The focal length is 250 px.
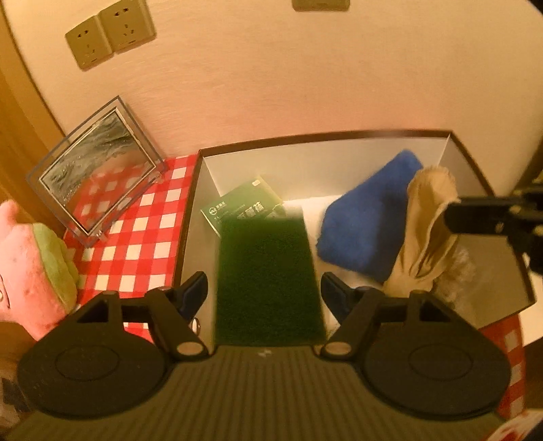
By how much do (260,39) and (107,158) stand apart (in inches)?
12.50

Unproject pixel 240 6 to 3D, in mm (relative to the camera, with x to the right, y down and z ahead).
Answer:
(-33, -297, 270)

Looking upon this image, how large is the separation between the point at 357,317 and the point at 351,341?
0.02m

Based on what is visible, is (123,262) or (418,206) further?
(123,262)

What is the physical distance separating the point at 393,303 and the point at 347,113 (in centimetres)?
40.3

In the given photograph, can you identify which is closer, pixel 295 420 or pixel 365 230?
pixel 295 420

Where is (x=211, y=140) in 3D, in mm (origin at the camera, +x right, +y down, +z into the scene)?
(-102, -144, 469)

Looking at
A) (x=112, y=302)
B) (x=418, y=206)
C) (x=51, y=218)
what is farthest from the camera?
(x=51, y=218)

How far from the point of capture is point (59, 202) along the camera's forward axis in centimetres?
31.8

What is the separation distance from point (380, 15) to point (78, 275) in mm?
651

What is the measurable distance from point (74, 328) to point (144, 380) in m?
0.03

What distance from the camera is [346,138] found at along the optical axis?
0.924 feet

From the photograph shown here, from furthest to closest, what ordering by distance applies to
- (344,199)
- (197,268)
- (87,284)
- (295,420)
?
(87,284) → (344,199) → (197,268) → (295,420)

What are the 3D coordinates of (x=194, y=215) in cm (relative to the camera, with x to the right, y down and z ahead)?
(-7.4, 0.1, 26.3)

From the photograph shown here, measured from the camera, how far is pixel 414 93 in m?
0.36

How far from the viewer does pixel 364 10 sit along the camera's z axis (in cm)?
25.9

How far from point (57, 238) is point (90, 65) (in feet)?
1.00

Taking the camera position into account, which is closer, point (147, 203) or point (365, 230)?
point (365, 230)

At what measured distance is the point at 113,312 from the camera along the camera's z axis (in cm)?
7.3

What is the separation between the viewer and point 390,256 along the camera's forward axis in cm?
23.4

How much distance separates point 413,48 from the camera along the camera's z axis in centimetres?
29.4

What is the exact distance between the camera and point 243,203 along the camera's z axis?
1.011 feet

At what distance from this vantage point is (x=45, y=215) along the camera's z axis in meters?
0.36
